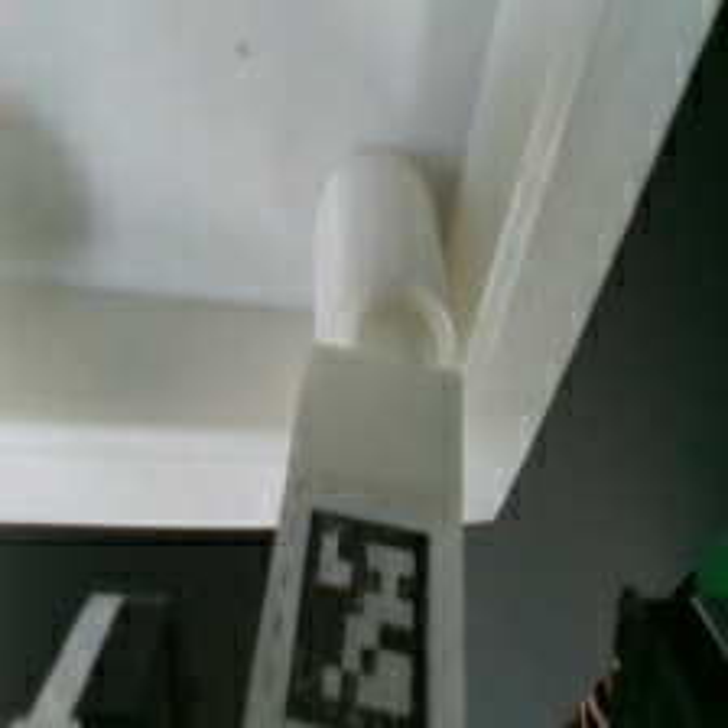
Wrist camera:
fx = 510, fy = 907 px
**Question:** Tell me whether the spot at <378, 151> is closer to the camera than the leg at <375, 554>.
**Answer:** no

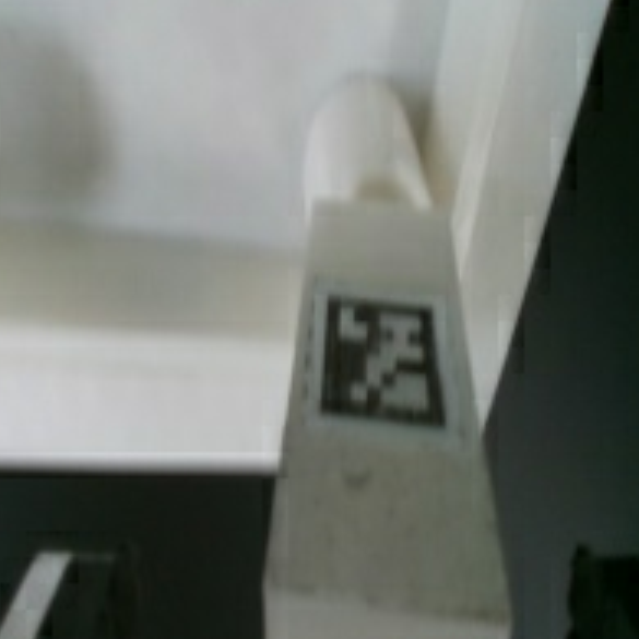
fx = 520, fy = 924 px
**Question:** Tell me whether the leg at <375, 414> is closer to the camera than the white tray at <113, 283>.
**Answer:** yes

